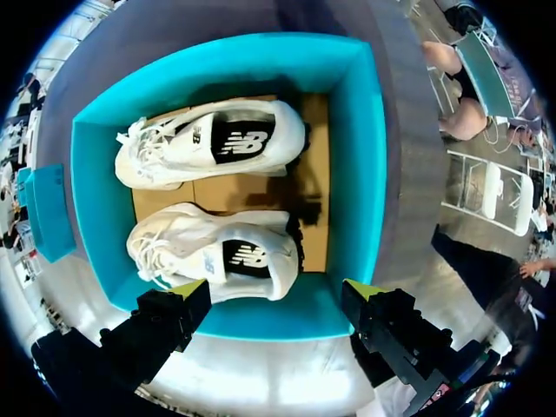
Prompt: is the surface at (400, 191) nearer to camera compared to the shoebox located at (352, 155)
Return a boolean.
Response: False

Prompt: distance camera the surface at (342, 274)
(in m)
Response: Roughly 0.207 metres

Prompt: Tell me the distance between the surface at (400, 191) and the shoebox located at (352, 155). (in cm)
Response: Roughly 16.5 centimetres

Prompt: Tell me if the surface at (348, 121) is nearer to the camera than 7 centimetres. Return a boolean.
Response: False

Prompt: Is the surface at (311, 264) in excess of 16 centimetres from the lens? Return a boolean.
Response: True

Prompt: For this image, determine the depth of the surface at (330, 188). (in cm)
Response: Roughly 25.8 centimetres

